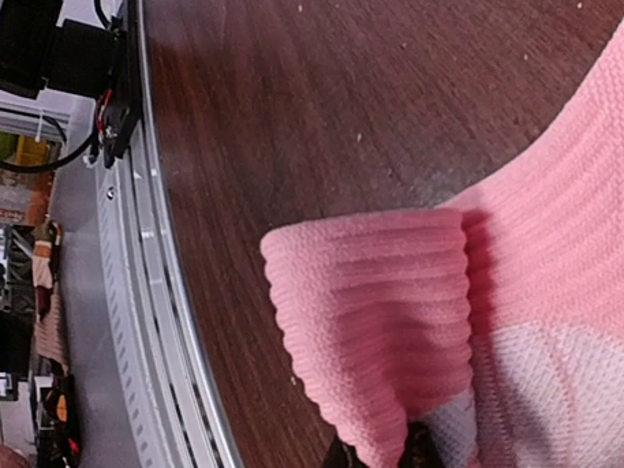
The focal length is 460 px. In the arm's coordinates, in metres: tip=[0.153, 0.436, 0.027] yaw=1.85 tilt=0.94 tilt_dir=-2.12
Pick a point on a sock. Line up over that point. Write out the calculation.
Sock: at (590, 322)
Going straight down, the gripper lands at: (433, 427)
Gap right in the picture ≈ 0.043 m
Gap up in the picture ≈ 0.027 m
Picture right, in the arm's axes = (cos(yaw), sin(yaw)) = (cos(1.85), sin(1.85)) = (-0.276, 0.961)
Picture up, in the arm's axes = (-sin(yaw), cos(yaw)) = (-0.961, -0.276)
Move = gap right * picture right + gap up * picture up = 0.043 * (-0.276, 0.961) + 0.027 * (-0.961, -0.276) = (-0.038, 0.034) m
New position = tip + move = (0.153, 0.436) + (-0.038, 0.034) = (0.115, 0.470) m
Length of the move = sqrt((-0.038)^2 + 0.034^2) = 0.051 m
Lined up to begin with (within 0.02 m)? 0.051 >= 0.02, so no
